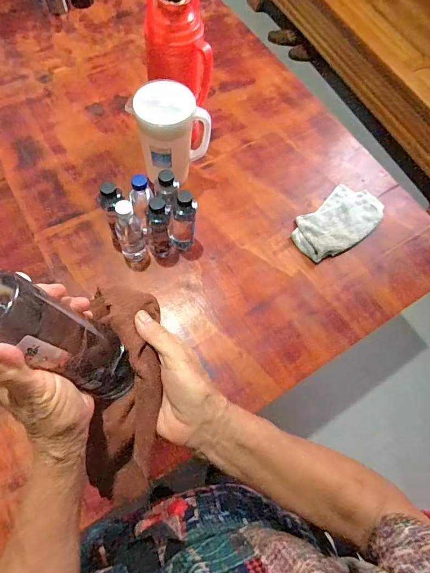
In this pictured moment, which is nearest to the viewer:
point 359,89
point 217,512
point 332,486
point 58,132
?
point 332,486

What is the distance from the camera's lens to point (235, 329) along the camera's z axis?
0.794 m

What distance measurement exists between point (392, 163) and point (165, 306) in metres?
1.391

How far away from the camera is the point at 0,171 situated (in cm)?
91.6

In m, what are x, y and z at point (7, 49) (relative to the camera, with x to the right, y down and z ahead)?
(-0.624, -0.715, 1.056)

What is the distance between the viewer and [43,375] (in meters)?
0.248

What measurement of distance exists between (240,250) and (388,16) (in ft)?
4.922

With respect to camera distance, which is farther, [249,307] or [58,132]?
[58,132]

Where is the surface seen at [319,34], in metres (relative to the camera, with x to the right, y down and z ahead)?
(0.506, -1.223, 1.721)

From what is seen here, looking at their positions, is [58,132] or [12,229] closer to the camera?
[12,229]

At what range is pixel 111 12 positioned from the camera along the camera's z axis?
1.156 meters

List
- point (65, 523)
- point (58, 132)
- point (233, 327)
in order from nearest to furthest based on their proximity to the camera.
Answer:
point (65, 523)
point (233, 327)
point (58, 132)

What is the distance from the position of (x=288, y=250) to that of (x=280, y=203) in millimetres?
133

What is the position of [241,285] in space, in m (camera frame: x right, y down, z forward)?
(0.061, -0.004, 0.831)

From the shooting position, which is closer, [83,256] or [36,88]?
[83,256]

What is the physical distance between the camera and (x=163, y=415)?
0.312 metres

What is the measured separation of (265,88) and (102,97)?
18.89 inches

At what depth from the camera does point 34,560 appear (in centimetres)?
26.6

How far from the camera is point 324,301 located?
0.834 meters

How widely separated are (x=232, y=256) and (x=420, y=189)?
1.120 m

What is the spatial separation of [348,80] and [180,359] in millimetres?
1895

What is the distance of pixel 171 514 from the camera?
0.424 metres

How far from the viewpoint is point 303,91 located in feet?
3.564
